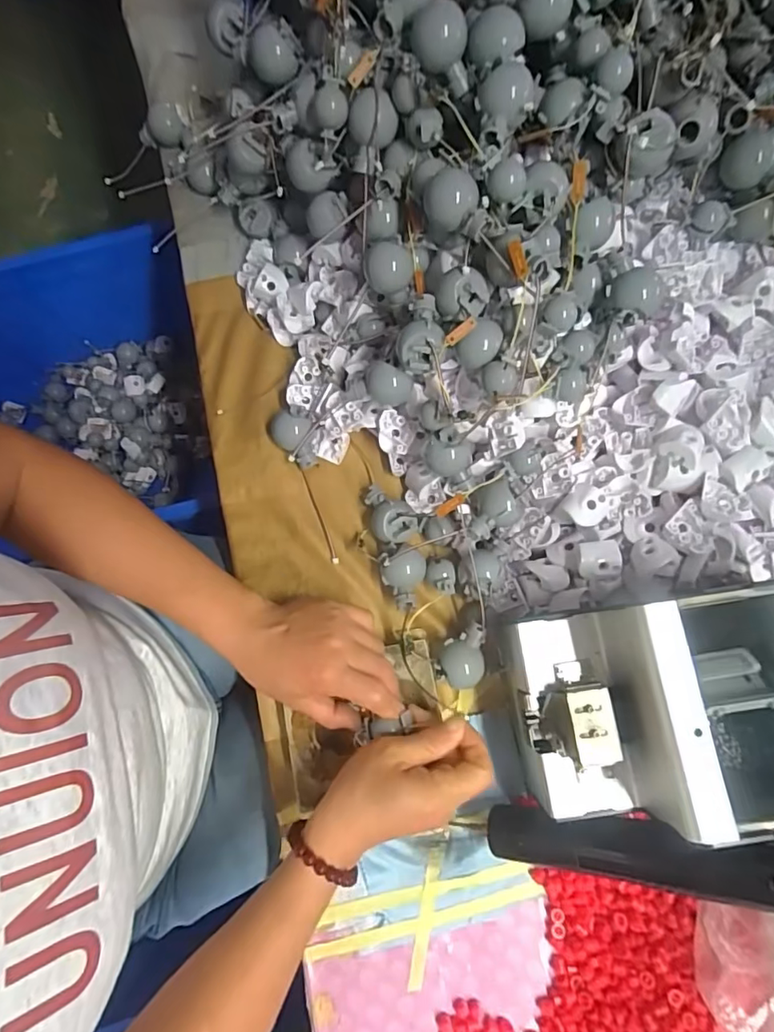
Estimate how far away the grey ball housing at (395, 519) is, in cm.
43.0
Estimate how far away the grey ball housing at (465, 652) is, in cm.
41.1
